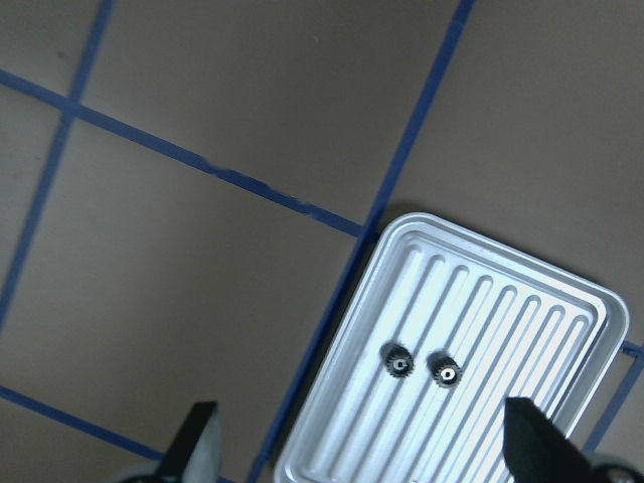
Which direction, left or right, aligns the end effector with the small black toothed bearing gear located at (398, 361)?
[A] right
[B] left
[A] right
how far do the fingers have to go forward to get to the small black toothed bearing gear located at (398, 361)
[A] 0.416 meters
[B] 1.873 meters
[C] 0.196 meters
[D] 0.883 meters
[C] 0.196 meters
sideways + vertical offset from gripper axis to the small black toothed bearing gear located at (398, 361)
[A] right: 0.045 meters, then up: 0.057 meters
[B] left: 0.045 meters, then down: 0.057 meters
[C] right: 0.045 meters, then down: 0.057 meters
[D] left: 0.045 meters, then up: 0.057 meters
[C] right: 0.045 meters, then down: 0.057 meters
